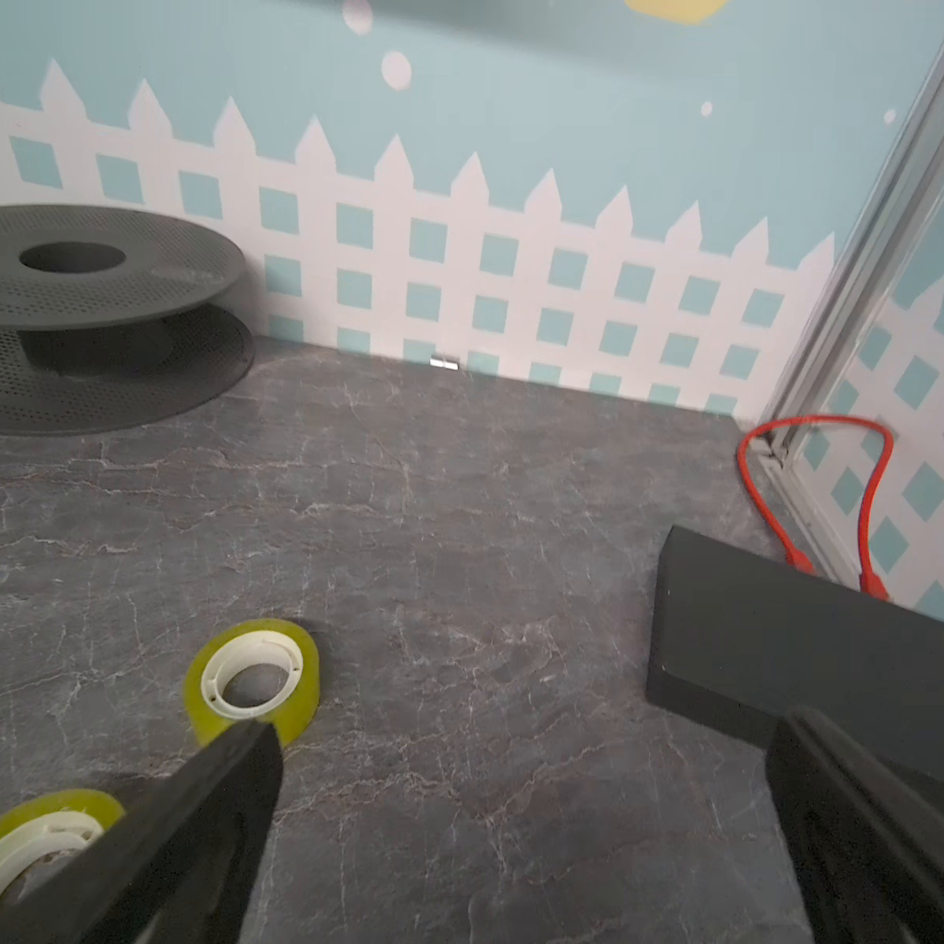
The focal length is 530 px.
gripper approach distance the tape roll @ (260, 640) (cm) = 10.3
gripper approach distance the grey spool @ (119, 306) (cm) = 24.1
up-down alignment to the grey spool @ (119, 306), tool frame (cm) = up 2.5
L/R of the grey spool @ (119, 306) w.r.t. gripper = left
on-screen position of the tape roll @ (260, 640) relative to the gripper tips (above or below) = above
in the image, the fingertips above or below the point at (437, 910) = above
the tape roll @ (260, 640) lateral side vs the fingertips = left
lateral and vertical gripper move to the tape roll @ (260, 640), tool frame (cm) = left 11.2 and down 7.5
